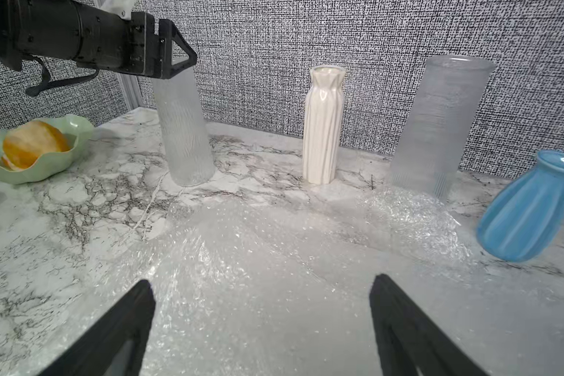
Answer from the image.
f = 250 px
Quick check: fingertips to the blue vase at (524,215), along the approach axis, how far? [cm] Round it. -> 16
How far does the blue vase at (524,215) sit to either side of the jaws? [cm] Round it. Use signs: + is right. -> 30
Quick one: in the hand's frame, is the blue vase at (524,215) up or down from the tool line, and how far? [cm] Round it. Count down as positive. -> 9
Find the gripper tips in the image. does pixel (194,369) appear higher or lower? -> lower
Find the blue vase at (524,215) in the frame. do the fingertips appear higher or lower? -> lower
